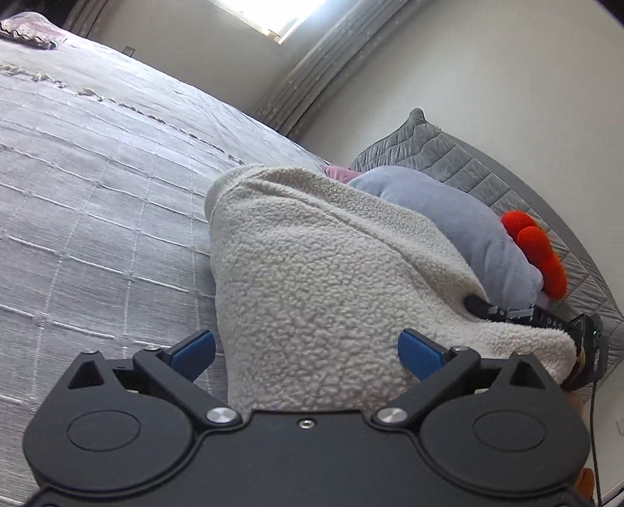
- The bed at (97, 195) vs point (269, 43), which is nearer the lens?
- The bed at (97, 195).
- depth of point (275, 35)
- 1.78 m.
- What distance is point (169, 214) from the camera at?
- 0.35 m.
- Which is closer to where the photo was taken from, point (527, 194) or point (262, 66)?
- Point (527, 194).
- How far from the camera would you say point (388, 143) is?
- 1.59 m.
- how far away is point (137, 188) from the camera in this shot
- 0.33 m.
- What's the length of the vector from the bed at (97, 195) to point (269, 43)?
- 2.21 m.
